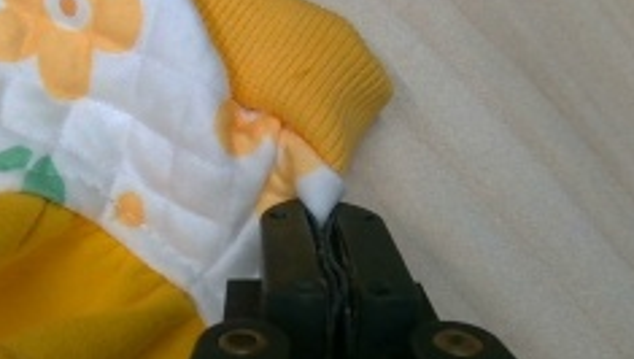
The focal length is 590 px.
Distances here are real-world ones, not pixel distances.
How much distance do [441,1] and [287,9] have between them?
37mm

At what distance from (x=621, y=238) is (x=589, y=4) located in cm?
4.9

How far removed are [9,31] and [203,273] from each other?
0.058 m

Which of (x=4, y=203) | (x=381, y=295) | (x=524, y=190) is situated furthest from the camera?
(x=524, y=190)

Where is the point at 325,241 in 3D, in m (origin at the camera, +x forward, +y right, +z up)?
(0.089, 0.001, -0.009)

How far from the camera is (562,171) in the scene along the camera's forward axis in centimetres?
12.2

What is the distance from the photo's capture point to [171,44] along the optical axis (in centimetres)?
10.1

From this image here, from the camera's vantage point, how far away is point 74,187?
10.3 cm

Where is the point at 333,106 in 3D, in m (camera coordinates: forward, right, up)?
(0.105, 0.003, 0.013)

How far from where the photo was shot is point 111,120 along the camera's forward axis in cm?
10.4

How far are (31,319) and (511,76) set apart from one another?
0.332 feet

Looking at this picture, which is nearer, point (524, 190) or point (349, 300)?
point (349, 300)

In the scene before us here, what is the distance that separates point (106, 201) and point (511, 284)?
0.080 metres

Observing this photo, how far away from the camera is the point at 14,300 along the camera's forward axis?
0.278ft

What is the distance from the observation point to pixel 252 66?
104 millimetres

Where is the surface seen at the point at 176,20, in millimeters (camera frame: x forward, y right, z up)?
(101, -24, 27)

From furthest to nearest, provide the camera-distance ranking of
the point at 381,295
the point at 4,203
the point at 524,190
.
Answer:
1. the point at 524,190
2. the point at 4,203
3. the point at 381,295

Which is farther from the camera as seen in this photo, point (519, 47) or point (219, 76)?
point (519, 47)

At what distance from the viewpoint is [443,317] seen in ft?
0.382

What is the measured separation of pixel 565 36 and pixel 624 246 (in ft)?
0.145

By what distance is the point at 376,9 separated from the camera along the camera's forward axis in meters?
0.126

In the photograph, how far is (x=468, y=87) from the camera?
124 mm

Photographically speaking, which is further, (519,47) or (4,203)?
(519,47)
